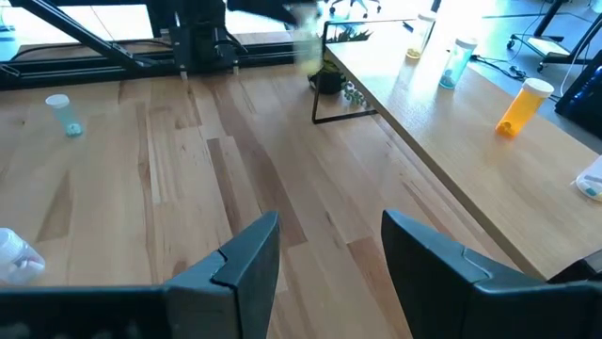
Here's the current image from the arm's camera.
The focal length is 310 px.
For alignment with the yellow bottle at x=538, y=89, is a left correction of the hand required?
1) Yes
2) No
2) No
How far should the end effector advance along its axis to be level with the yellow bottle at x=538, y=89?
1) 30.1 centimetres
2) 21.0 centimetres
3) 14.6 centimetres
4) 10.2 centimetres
2) 21.0 centimetres
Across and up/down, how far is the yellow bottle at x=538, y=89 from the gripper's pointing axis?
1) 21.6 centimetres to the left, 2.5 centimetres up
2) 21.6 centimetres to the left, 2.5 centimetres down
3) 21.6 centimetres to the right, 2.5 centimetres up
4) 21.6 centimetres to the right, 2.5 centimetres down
3) 21.6 centimetres to the right, 2.5 centimetres up
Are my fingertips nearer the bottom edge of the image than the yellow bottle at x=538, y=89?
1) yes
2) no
1) yes
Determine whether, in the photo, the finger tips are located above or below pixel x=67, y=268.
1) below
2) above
2) above
